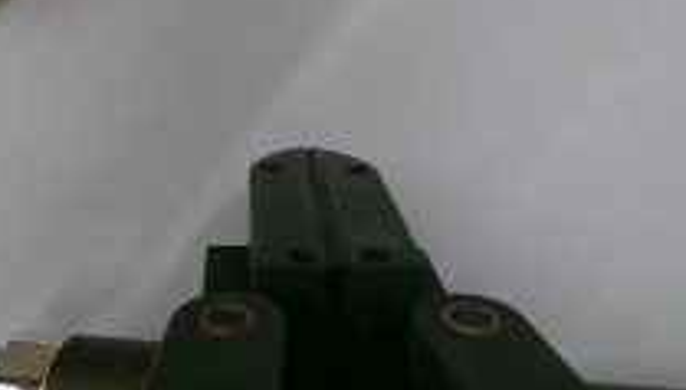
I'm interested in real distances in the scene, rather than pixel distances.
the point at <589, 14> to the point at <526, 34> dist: 0.010 m
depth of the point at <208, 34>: 0.123 m
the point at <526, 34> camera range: 0.119 m
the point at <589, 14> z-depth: 0.120 m
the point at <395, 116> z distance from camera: 0.117 m
